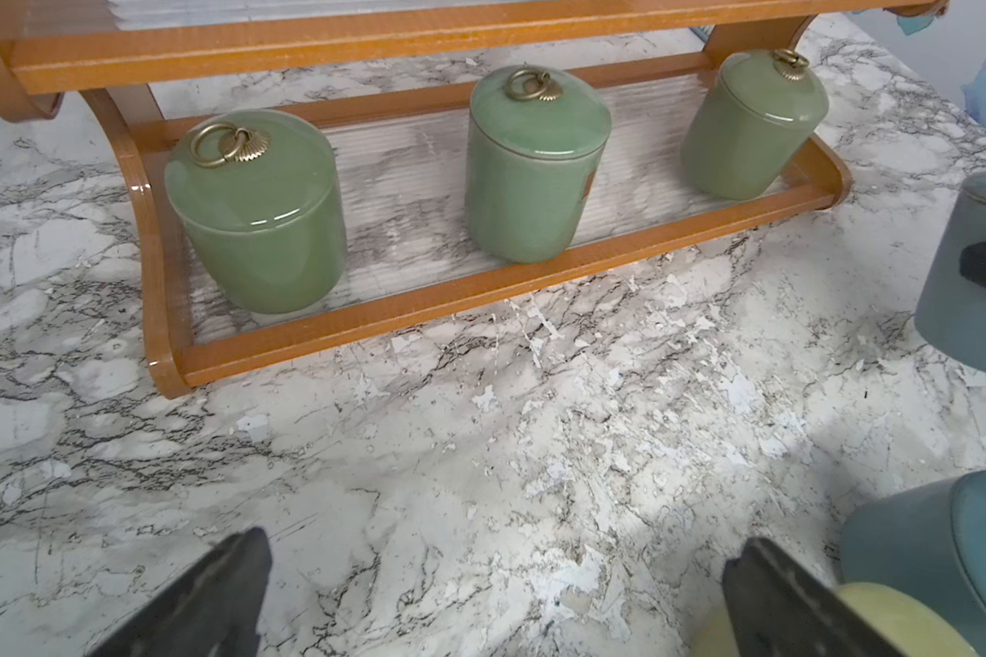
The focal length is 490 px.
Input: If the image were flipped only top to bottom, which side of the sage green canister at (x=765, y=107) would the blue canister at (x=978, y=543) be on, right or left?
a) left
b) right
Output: b
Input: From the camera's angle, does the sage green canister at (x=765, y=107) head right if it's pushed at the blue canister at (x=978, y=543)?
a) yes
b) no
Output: a
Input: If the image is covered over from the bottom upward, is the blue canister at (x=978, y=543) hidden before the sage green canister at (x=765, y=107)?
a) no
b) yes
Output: b
